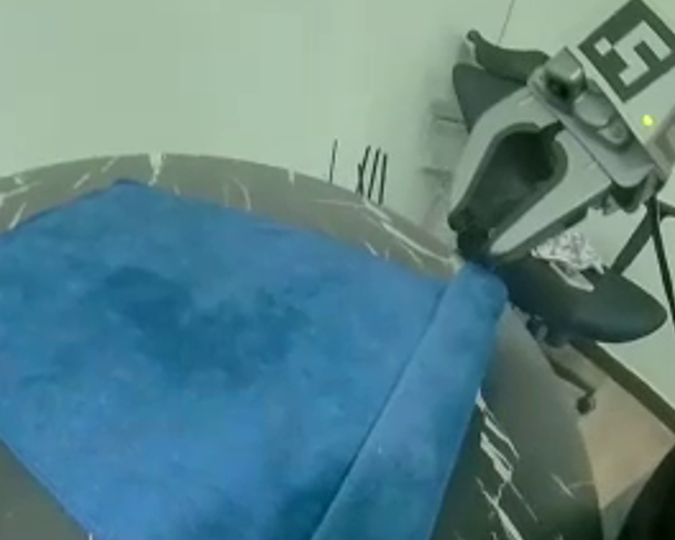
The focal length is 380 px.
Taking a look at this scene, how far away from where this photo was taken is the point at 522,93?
0.29m

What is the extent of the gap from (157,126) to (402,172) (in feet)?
3.06

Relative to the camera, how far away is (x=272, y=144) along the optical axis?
1178 millimetres

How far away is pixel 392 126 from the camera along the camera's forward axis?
144.4 cm

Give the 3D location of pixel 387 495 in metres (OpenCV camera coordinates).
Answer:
(0.026, 0.098, 0.153)

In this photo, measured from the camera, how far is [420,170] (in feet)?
5.31

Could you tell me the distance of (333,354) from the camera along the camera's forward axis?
23.8 cm

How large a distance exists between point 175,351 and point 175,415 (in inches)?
1.93

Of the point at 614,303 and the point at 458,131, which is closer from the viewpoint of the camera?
the point at 614,303

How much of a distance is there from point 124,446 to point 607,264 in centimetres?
158.7

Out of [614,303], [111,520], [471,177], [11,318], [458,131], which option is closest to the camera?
[111,520]

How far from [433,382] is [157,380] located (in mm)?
158

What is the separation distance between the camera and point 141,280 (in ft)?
0.90

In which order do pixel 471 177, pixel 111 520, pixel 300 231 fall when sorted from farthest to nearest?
pixel 300 231 → pixel 471 177 → pixel 111 520

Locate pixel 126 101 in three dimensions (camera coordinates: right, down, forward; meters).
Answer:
(-0.444, -0.406, 0.815)

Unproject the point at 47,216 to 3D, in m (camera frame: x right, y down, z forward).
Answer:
(-0.298, -0.078, 0.357)

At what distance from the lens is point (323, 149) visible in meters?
1.32

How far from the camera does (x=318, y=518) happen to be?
0.14 metres

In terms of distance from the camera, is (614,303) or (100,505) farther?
(614,303)

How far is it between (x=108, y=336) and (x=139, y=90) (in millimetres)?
817

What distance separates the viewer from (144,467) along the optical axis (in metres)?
0.15

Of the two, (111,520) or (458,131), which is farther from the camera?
(458,131)

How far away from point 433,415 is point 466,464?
0.03 m
